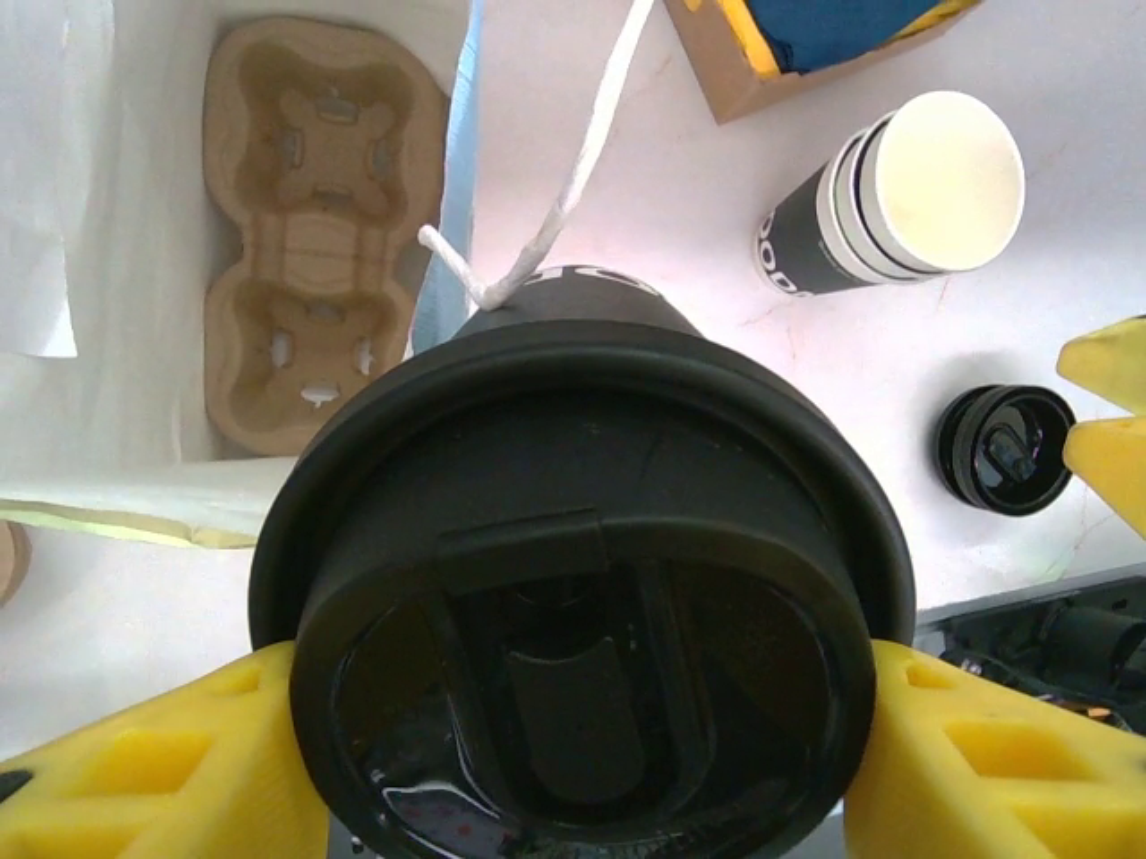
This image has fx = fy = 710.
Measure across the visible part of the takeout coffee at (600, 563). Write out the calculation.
Real span ~ 8.2 cm
Endpoints: (253, 563), (910, 563)
Span in the image = 910 - 253 = 657 px
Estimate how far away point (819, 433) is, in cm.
8.2
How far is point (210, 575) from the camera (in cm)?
39.2
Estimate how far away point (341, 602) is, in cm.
7.0
